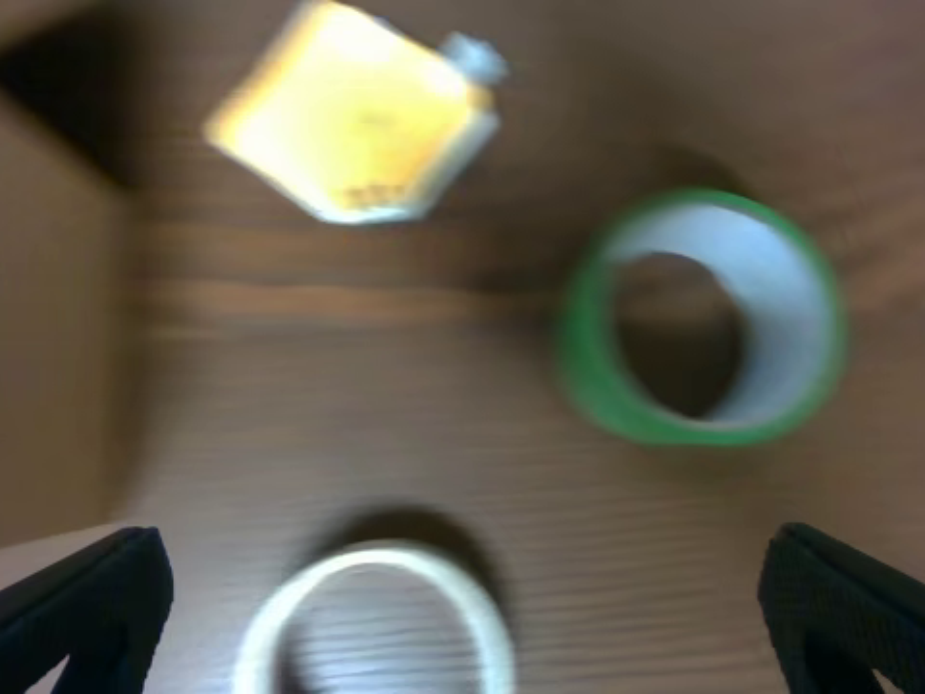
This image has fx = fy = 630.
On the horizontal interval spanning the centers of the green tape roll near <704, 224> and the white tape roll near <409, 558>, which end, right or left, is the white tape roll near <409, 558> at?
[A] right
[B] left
B

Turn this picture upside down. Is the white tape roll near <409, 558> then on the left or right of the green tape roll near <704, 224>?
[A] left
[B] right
B

